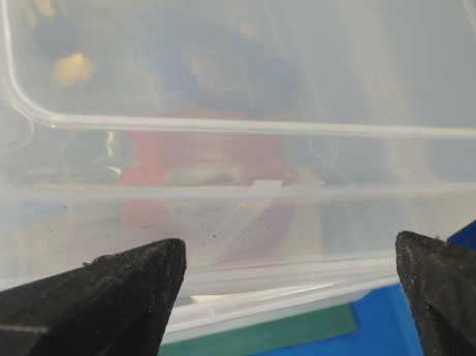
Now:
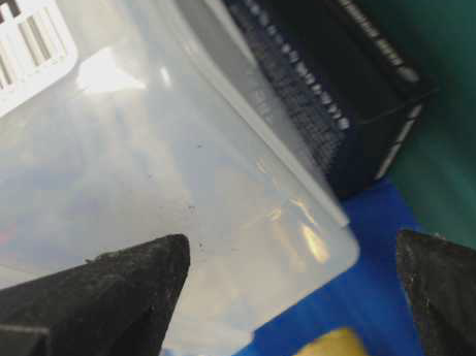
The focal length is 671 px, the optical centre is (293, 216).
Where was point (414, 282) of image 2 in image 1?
on the gripper
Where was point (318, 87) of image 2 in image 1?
out of view
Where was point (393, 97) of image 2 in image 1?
out of view
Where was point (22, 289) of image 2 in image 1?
on the gripper
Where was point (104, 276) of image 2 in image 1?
on the gripper
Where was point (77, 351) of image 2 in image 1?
on the gripper
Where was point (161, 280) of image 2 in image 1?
on the gripper
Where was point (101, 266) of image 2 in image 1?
on the gripper
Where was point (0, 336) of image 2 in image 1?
on the gripper
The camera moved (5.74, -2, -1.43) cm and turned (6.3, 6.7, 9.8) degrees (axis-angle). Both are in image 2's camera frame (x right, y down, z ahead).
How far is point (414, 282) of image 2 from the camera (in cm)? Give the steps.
Same point in image 1: it moves with the camera, so can't triangulate
Depth ≈ 13.0 cm
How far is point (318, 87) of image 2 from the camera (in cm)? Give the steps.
Same point in image 1: out of view, so can't triangulate
Depth ≈ 34.5 cm
